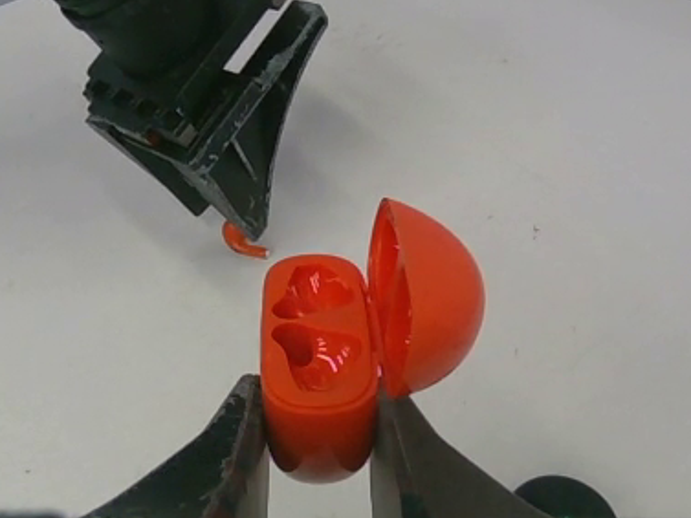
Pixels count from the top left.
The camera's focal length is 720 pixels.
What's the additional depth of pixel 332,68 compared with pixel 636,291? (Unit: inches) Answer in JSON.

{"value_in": 6.1}

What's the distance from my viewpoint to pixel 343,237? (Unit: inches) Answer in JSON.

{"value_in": 16.8}

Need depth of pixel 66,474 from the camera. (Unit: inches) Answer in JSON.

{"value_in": 12.9}

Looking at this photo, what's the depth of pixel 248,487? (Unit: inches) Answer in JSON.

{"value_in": 3.8}

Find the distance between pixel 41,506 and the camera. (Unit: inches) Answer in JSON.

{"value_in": 12.5}

